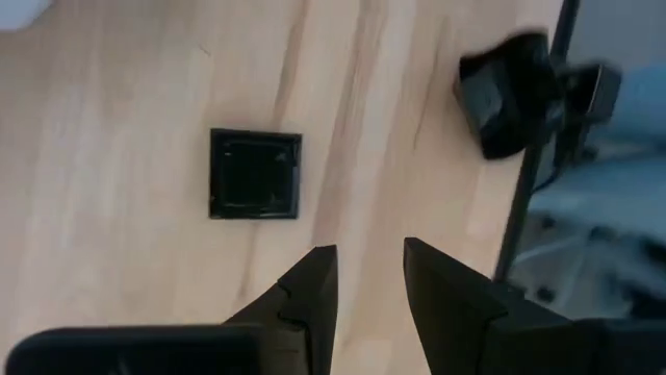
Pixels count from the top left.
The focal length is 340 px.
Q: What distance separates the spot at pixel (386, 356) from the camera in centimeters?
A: 30.0 cm
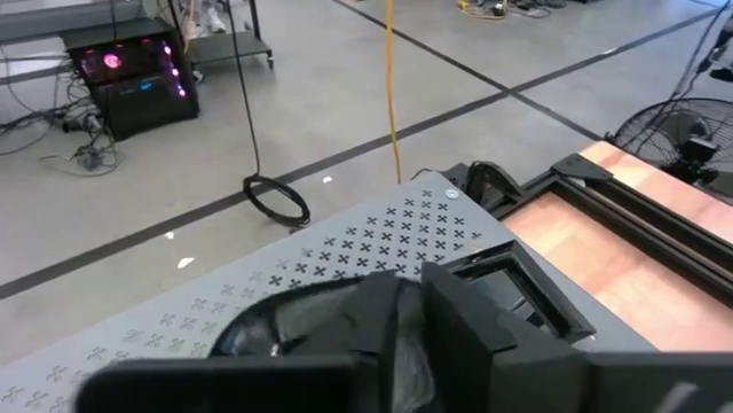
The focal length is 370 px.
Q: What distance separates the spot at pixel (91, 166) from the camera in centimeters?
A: 179.9 cm
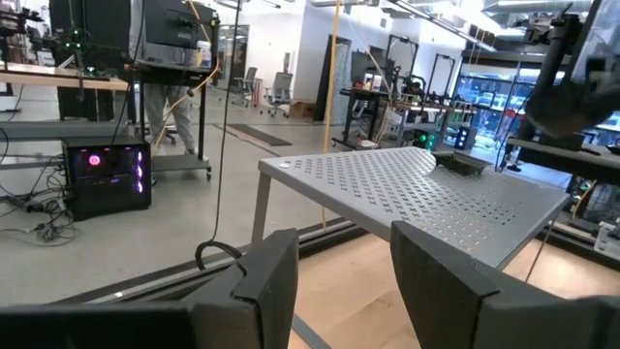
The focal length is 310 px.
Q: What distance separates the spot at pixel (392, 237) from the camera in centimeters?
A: 10.4 cm
